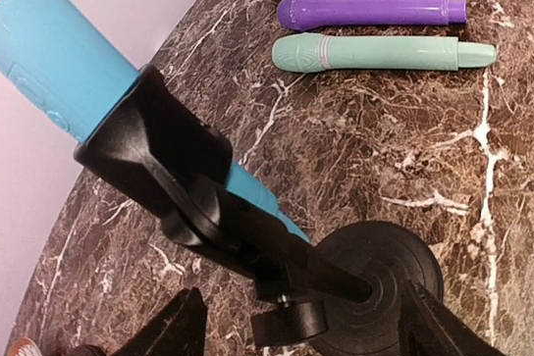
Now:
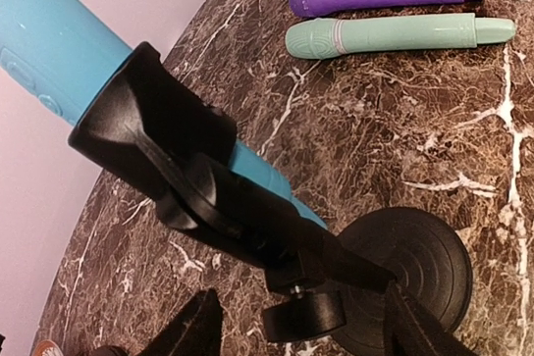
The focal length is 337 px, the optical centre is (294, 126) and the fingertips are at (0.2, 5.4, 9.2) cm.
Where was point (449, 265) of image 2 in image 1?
[421, 278]
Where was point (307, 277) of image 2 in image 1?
[294, 287]
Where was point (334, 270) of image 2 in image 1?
[317, 281]
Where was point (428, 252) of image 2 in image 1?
[402, 265]
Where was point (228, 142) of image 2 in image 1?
[224, 163]
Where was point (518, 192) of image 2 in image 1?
[490, 211]
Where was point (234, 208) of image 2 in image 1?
[234, 227]
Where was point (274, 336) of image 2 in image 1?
[263, 341]
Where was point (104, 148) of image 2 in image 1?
[110, 165]
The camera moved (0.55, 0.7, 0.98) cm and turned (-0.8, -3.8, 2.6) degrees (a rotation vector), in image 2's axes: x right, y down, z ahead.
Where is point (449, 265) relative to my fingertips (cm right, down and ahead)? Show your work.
In image 1: (421, 278)
Lens distortion: too large to triangulate
Depth by eye ≈ 18.5 cm
Right of the camera ≈ 9.8 cm
Down from the camera ≈ 8.7 cm
From the fingertips = (right, down, depth) - fingertips = (9.8, 8.7, 18.5) - (0.2, 5.4, 9.2) = (9.6, 3.3, 9.3) cm
Between the fingers? no
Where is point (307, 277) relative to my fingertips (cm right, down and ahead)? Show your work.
In image 1: (294, 287)
Lens distortion: large, but it mostly cancels out here
With the camera's turn undone = (294, 287) rotated by (0.8, 3.8, -2.6) degrees = (323, 281)
Disparity in x = 323 - 307 = 16 px
Pixels from centre = 323 - 294 = 29 px
Depth = (focal length · move right - pixels from centre · move ahead) / disparity = (337 · 0.55 - 29 · 0.98) / 16 = (185.35 - 28.42) / 16 = 156.93 / 16 = 9.8 cm
Right of the camera ≈ 0.4 cm
Down from the camera ≈ 4.7 cm
From the fingertips = (right, down, depth) - fingertips = (0.4, 4.7, 9.8) - (0.2, 5.4, 9.2) = (0.2, -0.7, 0.6) cm
Between the fingers? maybe
